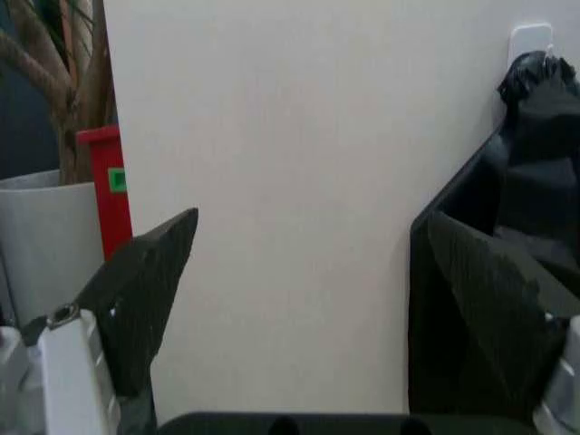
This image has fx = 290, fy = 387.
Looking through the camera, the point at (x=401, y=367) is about 48.7 cm away.
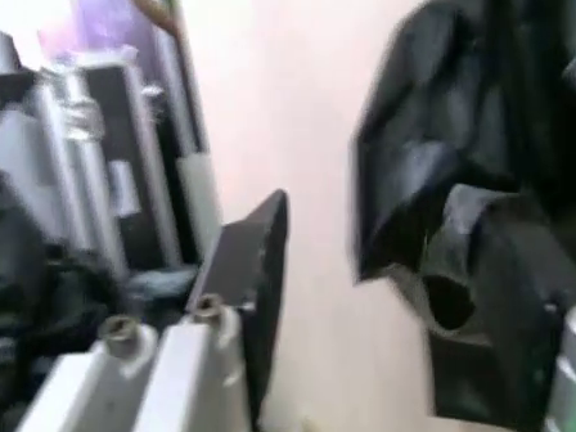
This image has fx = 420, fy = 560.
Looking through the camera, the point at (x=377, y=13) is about 46.3 cm away.
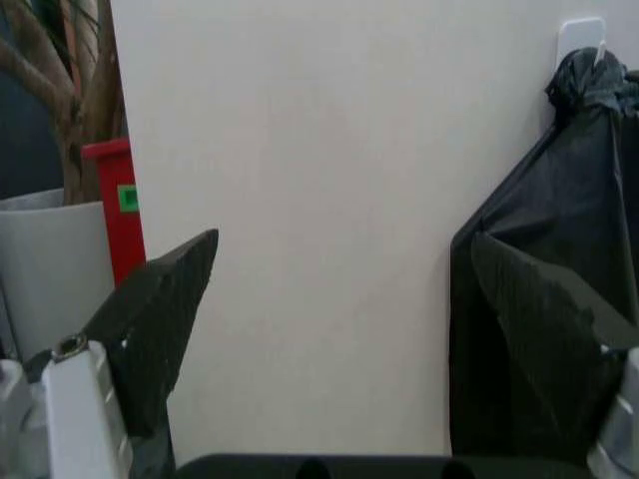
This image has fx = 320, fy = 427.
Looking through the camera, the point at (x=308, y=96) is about 43.4 cm away.
